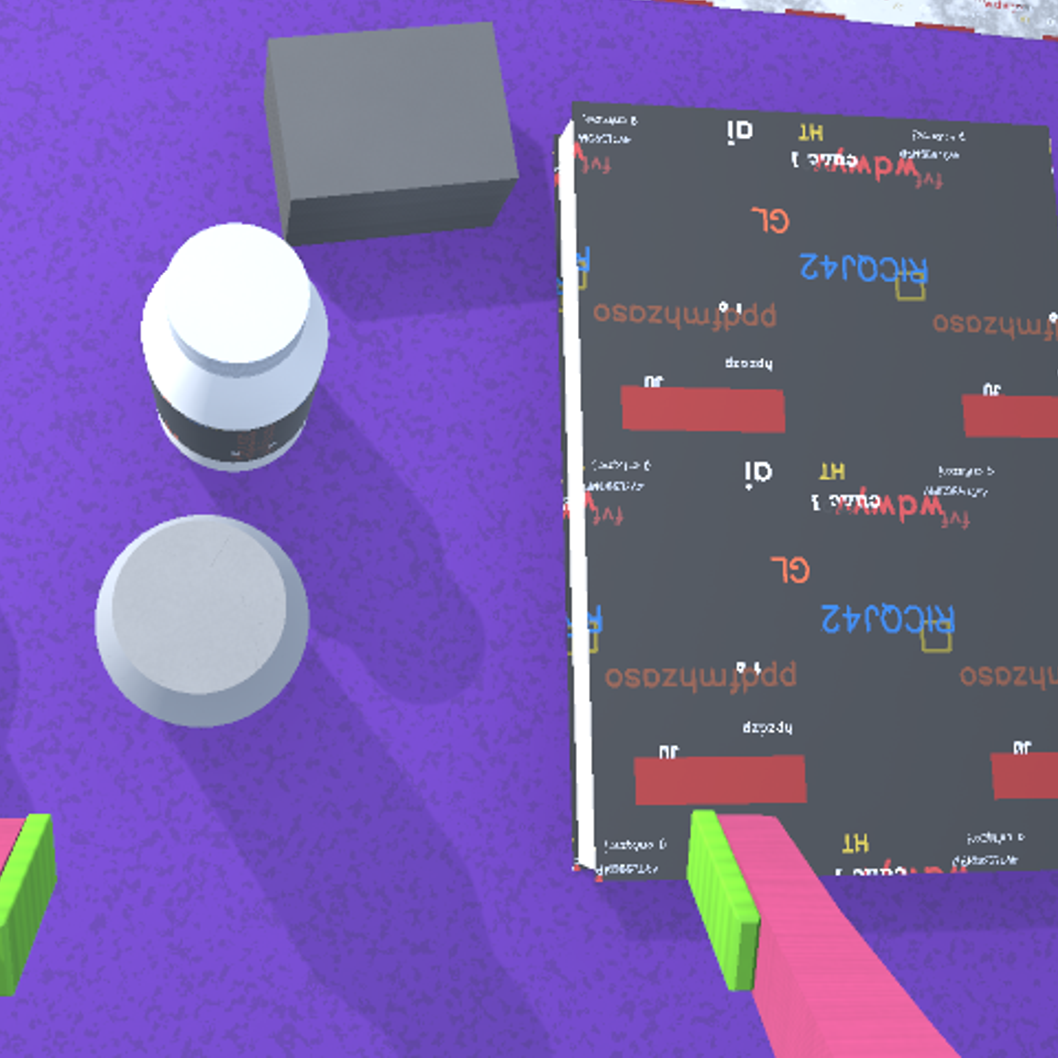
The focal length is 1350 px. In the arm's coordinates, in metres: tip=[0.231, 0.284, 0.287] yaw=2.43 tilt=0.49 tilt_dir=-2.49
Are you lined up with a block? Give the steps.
Block: at (388, 133)
Going straight down, the gripper lands at: (284, 758)
Gap right in the picture ≈ 0.024 m
Gap up in the picture ≈ 0.162 m
Picture right, in the arm's axes = (cos(yaw), sin(yaw)) = (cos(2.43), sin(2.43)) = (-0.757, 0.653)
Picture up, in the arm's axes = (-sin(yaw), cos(yaw)) = (-0.653, -0.757)
Move = gap right * picture right + gap up * picture up = 0.024 * (-0.757, 0.653) + 0.162 * (-0.653, -0.757) = (-0.124, -0.107) m
New position = tip + move = (0.231, 0.284) + (-0.124, -0.107) = (0.107, 0.177) m
Length of the move = sqrt((-0.124)^2 + (-0.107)^2) = 0.164 m
Lined up (within 0.02 m)? 0.164 >= 0.02, so no
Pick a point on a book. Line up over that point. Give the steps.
Book: at (823, 493)
Going straight down, the gripper lands at: (284, 758)
Gap right in the picture ≈ 0.145 m
Gap up in the picture ≈ 0.069 m
Picture right, in the arm's axes = (cos(yaw), sin(yaw)) = (cos(2.43), sin(2.43)) = (-0.757, 0.653)
Picture up, in the arm's axes = (-sin(yaw), cos(yaw)) = (-0.653, -0.757)
Move = gap right * picture right + gap up * picture up = 0.145 * (-0.757, 0.653) + 0.069 * (-0.653, -0.757) = (-0.155, 0.042) m
New position = tip + move = (0.231, 0.284) + (-0.155, 0.042) = (0.076, 0.326) m
Length of the move = sqrt((-0.155)^2 + 0.042^2) = 0.161 m
Already lined up (within 0.02 m)? 0.161 >= 0.02, so no
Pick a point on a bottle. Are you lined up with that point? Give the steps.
Bottle: at (201, 621)
Going straight down, the gripper lands at: (284, 758)
Gap right in the picture ≈ -0.021 m
Gap up in the picture ≈ 0.028 m
Picture right, in the arm's axes = (cos(yaw), sin(yaw)) = (cos(2.43), sin(2.43)) = (-0.757, 0.653)
Picture up, in the arm's axes = (-sin(yaw), cos(yaw)) = (-0.653, -0.757)
Move = gap right * picture right + gap up * picture up = -0.021 * (-0.757, 0.653) + 0.028 * (-0.653, -0.757) = (-0.002, -0.035) m
New position = tip + move = (0.231, 0.284) + (-0.002, -0.035) = (0.229, 0.249) m
Length of the move = sqrt((-0.002)^2 + (-0.035)^2) = 0.035 m
Lined up (within 0.02 m)? 0.035 >= 0.02, so no
